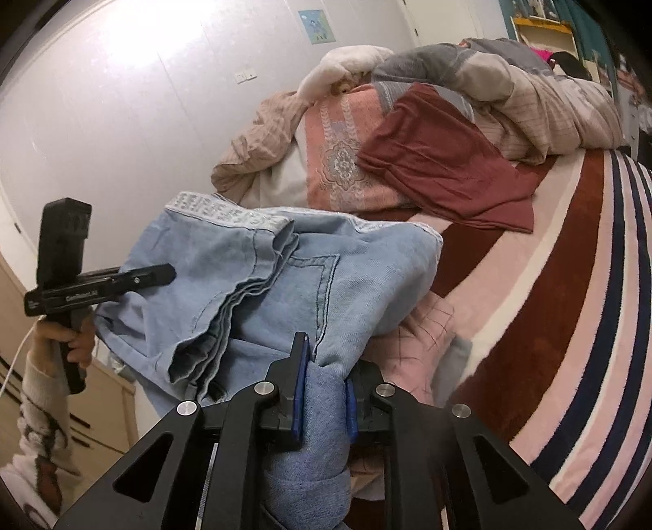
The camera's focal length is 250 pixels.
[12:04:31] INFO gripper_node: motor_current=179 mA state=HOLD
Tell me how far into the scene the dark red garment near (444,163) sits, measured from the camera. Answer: 32.5 centimetres from the camera.
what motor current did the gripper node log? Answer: 179 mA
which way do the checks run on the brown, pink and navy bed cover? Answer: it's striped, not checked
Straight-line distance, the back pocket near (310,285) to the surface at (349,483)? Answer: About 9.7 centimetres apart.
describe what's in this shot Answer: A black gripper holds light blue denim over a striped bed piled with clothes and bedding, while a hand at left holds another black device.
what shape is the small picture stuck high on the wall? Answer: rectangular
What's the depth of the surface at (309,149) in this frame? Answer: The depth is 41.8 centimetres.
